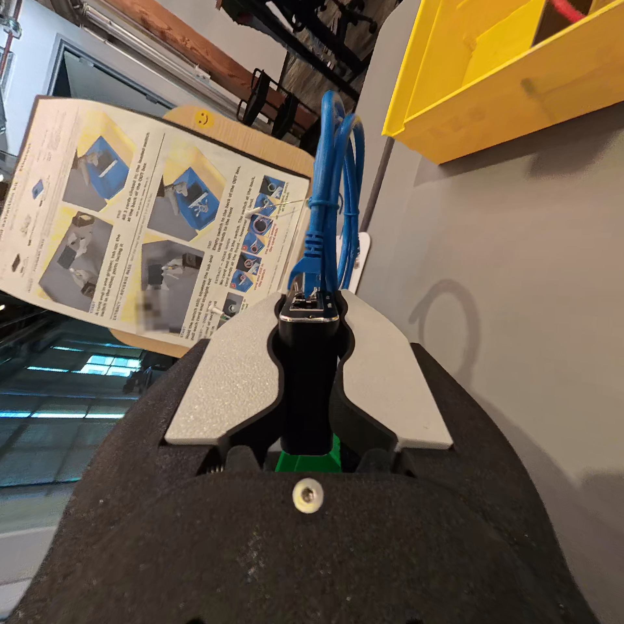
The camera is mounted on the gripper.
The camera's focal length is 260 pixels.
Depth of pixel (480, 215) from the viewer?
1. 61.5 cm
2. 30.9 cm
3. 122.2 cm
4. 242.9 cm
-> 2
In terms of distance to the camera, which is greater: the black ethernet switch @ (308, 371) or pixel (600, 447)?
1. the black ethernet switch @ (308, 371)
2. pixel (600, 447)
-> 2
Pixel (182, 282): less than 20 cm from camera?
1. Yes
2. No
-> 2
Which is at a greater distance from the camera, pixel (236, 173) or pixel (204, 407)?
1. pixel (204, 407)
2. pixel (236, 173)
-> 2
